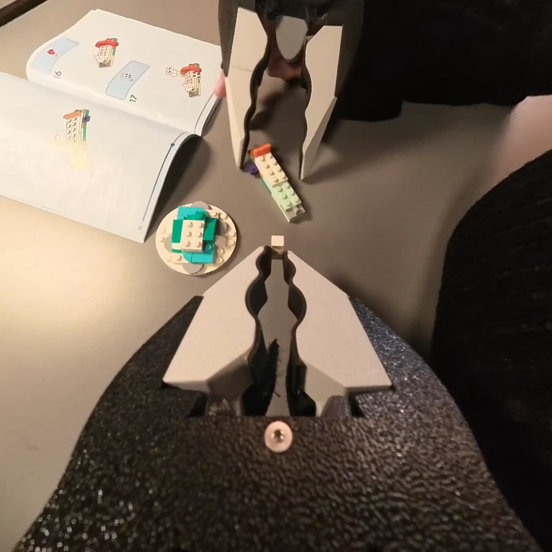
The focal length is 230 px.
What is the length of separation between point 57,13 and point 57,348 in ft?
1.19

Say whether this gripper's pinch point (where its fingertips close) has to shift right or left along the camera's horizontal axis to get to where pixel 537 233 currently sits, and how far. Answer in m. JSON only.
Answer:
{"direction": "right", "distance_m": 0.145}

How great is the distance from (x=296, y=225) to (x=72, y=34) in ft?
1.02

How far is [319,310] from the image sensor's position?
0.09m

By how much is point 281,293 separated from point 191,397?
0.427ft

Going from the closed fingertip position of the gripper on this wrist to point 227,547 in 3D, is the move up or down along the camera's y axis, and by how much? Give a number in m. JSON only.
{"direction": "down", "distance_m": 0.058}

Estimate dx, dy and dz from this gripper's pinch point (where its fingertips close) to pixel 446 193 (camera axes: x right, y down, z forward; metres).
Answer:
(0.168, -0.066, 0.077)

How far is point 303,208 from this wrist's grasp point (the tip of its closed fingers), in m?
0.07

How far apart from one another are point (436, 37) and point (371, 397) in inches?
12.53

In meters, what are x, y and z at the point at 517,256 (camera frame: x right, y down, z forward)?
(0.139, -0.011, 0.133)

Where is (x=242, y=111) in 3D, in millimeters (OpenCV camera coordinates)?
(-27, -132, 186)

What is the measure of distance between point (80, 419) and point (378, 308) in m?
0.23

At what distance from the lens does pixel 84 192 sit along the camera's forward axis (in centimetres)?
18.6

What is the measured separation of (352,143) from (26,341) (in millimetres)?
320

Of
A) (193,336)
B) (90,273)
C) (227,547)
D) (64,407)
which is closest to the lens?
(227,547)

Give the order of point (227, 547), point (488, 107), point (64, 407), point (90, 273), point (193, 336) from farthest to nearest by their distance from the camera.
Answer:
point (488, 107) > point (90, 273) > point (64, 407) > point (193, 336) > point (227, 547)

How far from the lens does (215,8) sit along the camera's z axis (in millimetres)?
278

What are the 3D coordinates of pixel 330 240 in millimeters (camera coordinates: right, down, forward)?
(48, -31, 204)

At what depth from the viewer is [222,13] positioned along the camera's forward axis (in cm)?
16.4

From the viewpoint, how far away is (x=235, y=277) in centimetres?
10.7

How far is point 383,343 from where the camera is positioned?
0.249ft

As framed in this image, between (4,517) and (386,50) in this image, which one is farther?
(386,50)

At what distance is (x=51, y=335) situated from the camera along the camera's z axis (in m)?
0.16

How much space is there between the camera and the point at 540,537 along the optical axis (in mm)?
99

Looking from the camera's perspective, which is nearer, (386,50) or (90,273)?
(90,273)

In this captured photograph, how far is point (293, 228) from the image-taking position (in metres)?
0.20

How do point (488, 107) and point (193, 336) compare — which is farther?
point (488, 107)
